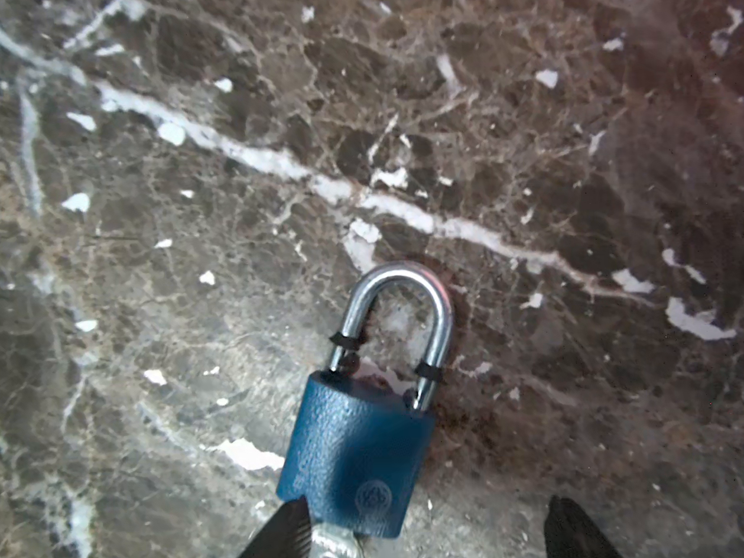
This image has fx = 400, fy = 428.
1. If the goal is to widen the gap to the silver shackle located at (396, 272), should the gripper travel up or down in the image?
down
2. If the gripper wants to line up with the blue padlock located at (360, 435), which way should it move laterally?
left
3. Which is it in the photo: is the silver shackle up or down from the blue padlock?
up
